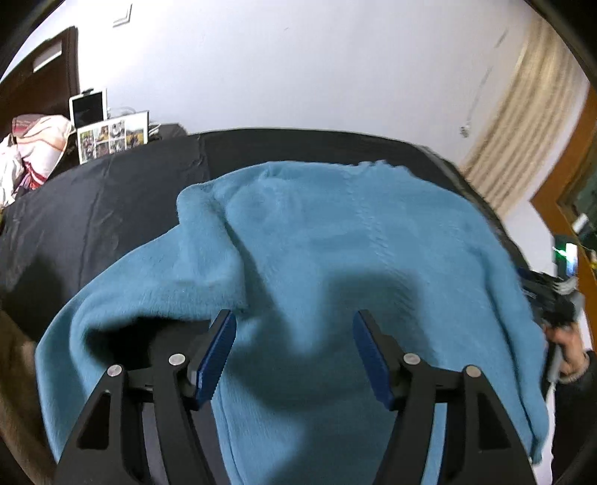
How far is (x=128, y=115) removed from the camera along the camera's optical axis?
1.466 ft

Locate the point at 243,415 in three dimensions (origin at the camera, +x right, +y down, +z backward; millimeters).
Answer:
(-29, 93, -106)

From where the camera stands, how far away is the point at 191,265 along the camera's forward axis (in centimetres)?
14.9

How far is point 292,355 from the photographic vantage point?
132mm

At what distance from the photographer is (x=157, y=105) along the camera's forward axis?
2.084ft

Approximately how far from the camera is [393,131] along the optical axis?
825mm

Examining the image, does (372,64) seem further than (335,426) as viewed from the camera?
Yes

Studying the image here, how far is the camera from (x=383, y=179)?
0.878 feet

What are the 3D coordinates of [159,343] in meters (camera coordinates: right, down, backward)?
(-0.089, 0.059, -0.125)

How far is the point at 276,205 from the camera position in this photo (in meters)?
0.21

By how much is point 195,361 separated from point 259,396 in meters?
0.07

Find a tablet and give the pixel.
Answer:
(87,108)

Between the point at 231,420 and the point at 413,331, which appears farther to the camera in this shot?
the point at 413,331

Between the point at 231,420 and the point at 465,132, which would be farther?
the point at 465,132

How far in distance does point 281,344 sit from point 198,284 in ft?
0.21

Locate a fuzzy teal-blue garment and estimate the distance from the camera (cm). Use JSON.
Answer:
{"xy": [335, 231], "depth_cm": 19.9}

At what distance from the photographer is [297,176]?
0.789 ft

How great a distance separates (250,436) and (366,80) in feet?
3.21
